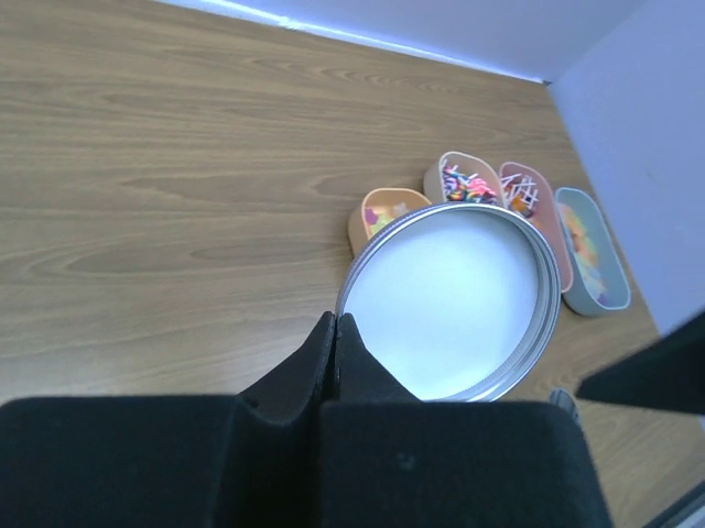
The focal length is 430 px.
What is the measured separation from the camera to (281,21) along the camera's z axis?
55.8cm

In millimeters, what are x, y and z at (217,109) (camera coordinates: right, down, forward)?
(-147, -171, 459)

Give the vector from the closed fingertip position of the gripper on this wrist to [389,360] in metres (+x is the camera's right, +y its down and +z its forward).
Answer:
(0.019, 0.015, 0.010)

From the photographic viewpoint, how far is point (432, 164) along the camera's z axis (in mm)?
586

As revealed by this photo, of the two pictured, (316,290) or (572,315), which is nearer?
(316,290)

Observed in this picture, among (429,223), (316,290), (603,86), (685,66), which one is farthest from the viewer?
(603,86)

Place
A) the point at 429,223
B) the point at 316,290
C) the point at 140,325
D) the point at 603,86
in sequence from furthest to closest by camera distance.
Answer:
the point at 603,86, the point at 316,290, the point at 140,325, the point at 429,223

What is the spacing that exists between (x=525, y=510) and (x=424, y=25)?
735 millimetres

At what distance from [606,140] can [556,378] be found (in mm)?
488

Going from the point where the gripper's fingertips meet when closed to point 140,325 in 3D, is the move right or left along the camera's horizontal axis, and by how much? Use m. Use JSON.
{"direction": "left", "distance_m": 0.168}

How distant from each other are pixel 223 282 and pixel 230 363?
74 millimetres

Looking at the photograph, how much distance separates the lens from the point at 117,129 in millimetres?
399

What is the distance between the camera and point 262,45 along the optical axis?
1.718 ft

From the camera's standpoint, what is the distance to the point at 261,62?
513mm

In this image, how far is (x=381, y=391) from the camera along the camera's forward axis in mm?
81

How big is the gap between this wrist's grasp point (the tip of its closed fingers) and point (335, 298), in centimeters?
29.2

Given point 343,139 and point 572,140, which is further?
point 572,140

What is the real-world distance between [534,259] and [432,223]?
0.044m

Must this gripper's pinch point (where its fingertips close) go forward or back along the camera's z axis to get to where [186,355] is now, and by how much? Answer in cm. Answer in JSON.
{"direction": "forward", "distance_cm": 20.6}

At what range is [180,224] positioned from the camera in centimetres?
39.3

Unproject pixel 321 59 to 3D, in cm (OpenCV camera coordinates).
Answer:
(-4.5, -27.5, 56.2)

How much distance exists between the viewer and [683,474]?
0.588 m

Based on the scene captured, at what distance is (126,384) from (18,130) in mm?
234

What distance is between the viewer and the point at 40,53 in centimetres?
39.3

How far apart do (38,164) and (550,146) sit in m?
0.733

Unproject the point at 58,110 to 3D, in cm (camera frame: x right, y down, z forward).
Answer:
(-26.5, -14.2, 38.1)

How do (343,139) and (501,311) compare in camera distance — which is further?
(343,139)
